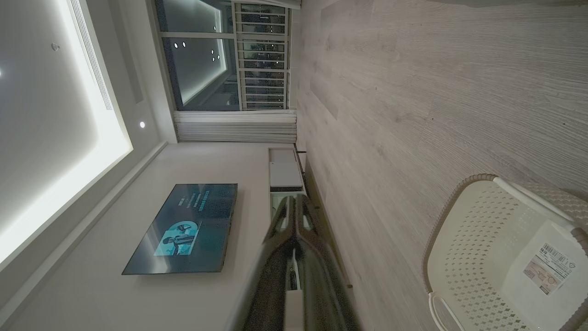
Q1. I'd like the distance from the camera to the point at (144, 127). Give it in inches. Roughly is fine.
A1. About 155 in from the camera.

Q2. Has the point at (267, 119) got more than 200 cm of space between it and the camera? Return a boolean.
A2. true

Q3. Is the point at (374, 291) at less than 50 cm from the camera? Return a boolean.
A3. false

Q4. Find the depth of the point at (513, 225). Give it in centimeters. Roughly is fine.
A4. It's about 44 cm away.

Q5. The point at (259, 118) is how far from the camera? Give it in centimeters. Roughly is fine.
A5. 422 cm.

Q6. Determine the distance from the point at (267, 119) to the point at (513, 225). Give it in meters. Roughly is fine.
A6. The distance is about 4.01 m.

